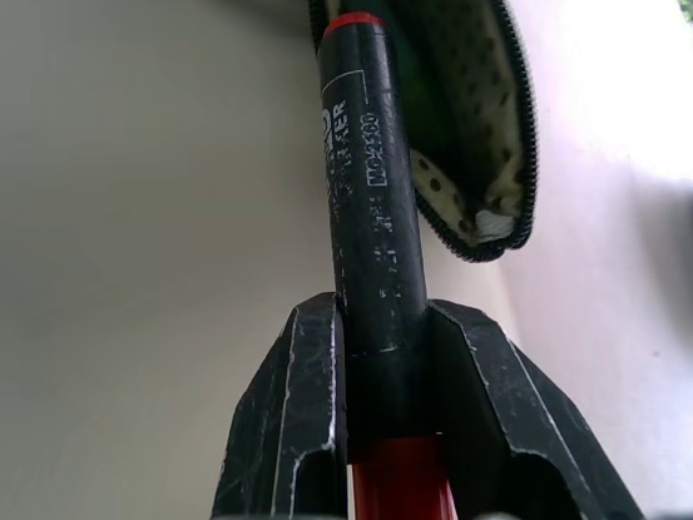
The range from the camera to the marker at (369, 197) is 9.5 centimetres.
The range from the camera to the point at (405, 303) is 8.8 centimetres.
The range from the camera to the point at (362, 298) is 8.9 centimetres.
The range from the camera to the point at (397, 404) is 8.1 centimetres.
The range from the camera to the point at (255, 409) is 6.3 centimetres.
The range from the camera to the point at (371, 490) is 8.0 centimetres.
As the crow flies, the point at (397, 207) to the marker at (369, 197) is 0.6 centimetres.
